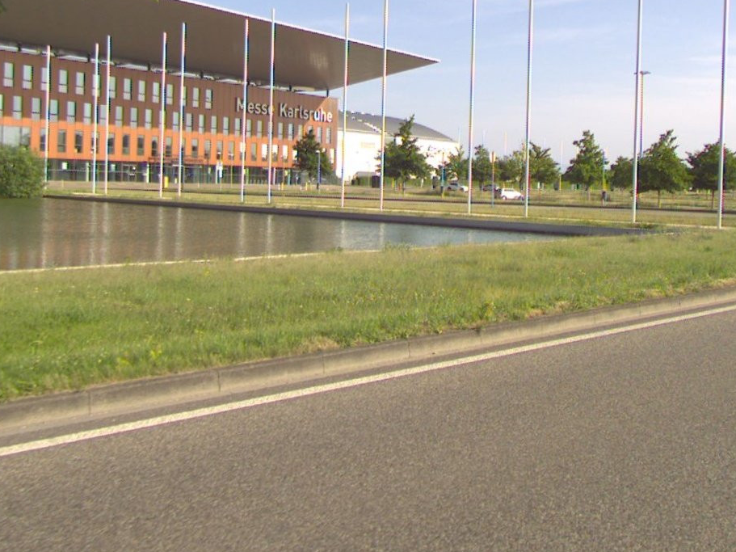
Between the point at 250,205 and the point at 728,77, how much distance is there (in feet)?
88.7

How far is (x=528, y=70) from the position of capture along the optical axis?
38.4 meters

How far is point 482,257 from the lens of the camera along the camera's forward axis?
59.2 feet

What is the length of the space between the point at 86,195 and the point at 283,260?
47.3m

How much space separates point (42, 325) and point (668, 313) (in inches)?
300

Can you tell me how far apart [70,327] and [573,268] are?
1050cm

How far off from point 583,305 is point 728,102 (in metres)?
27.6

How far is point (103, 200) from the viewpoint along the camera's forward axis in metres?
57.5

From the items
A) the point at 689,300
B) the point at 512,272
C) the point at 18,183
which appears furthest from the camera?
the point at 18,183

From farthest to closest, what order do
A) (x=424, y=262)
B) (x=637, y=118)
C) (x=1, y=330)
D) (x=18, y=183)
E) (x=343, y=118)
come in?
(x=18, y=183) → (x=343, y=118) → (x=637, y=118) → (x=424, y=262) → (x=1, y=330)

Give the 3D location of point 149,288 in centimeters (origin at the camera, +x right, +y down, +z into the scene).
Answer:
(-336, 16, 1241)

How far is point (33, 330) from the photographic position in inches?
381

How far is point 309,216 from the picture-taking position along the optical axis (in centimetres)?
4529

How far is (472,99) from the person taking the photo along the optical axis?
42.2 m

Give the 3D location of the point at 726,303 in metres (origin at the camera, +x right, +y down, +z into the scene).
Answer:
(4.74, 0.33, 10.80)

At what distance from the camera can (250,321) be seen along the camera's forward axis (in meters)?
11.0

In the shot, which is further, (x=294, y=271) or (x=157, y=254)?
(x=157, y=254)

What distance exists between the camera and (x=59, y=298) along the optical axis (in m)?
11.6

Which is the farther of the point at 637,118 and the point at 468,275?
the point at 637,118

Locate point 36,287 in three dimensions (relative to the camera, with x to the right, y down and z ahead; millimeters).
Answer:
(-5087, 160, 12317)

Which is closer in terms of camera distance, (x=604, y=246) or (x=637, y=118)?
(x=604, y=246)

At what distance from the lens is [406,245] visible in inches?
818

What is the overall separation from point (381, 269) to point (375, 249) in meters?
4.16
